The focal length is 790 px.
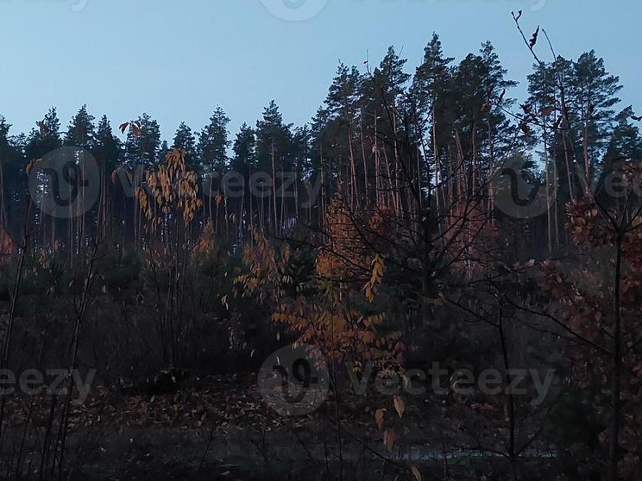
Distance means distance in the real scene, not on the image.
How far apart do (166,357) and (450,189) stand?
873cm

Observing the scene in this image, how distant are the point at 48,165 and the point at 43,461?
75.5 inches

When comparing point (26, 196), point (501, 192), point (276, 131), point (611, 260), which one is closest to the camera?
point (26, 196)

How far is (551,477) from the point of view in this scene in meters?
6.90

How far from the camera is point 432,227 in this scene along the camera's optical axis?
403 inches

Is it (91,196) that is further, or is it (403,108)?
(91,196)

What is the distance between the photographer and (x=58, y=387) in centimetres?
572

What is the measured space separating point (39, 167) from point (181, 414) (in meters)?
5.66

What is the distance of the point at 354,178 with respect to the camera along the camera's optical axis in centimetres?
1076

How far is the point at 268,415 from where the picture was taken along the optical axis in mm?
9532

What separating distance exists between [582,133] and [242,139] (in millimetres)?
48131

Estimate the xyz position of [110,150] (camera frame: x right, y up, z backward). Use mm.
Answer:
(-10628, 4544, -39190)

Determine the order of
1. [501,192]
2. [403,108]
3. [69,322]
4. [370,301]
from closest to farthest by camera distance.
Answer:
[370,301] → [403,108] → [69,322] → [501,192]

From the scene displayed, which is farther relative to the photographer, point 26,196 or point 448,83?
point 448,83

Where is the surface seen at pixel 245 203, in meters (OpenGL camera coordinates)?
(-5.16, 2.51, -53.57)

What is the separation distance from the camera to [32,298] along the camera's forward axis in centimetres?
1387

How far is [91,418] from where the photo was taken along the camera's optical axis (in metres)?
8.52

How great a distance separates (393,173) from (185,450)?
6057 millimetres

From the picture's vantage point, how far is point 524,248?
14.3 meters

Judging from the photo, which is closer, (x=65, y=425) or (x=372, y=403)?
(x=65, y=425)

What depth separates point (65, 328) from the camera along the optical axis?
12041 mm

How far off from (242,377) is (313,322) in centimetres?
452

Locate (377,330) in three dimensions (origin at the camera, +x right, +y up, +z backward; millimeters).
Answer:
(606, -971, -8640)
